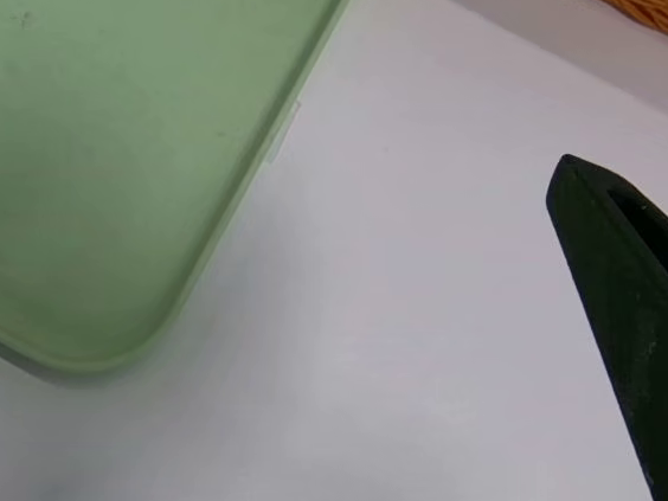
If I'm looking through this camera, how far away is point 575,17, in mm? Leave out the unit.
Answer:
362
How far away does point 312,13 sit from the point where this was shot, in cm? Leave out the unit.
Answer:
31.9
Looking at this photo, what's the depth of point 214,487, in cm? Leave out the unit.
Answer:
25.1
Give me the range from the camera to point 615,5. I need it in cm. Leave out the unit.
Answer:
36.6
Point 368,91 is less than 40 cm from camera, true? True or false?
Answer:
True
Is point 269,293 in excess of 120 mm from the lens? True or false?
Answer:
True
